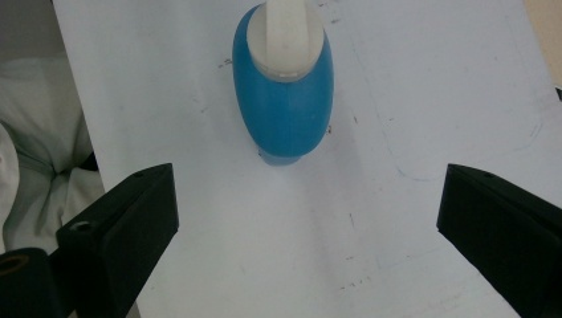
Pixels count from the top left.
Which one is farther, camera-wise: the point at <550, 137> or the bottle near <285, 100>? That's the point at <550, 137>.
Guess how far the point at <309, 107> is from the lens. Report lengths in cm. Approximately 14.2 cm.
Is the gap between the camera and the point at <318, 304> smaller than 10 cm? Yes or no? no
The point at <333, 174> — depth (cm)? It's 30.5 cm away.
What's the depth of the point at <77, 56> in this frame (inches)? Somewhere near 12.0 in.
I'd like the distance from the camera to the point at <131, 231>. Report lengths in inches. It's roughly 2.7 in from the lens.
